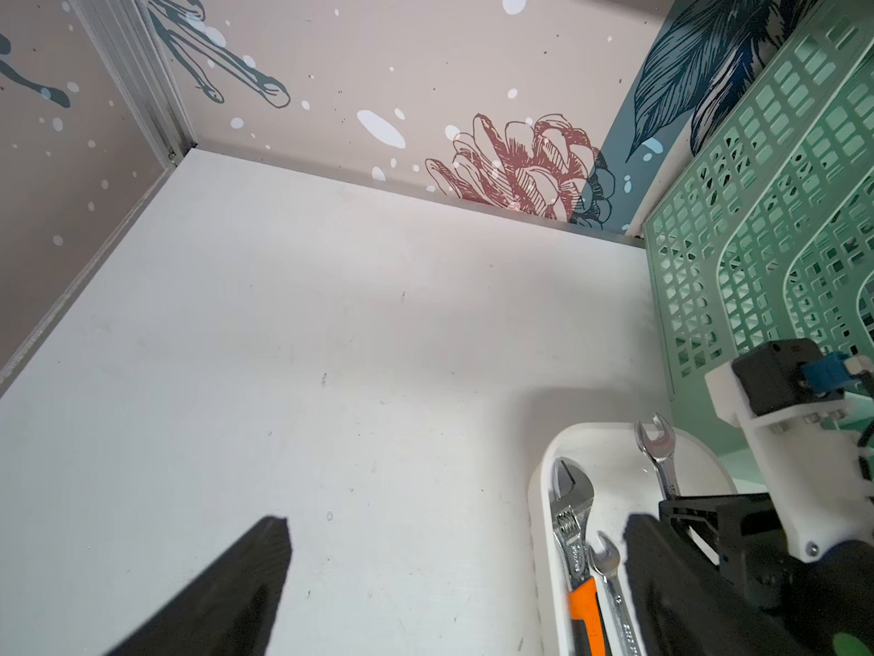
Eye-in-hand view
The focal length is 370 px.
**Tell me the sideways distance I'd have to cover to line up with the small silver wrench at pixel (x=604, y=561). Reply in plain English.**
Roughly 12.3 cm to the right for the small silver wrench at pixel (x=604, y=561).

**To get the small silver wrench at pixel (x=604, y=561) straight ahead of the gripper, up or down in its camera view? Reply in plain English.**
Down, in its own frame.

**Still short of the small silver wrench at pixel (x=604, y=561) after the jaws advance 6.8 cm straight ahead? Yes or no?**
yes

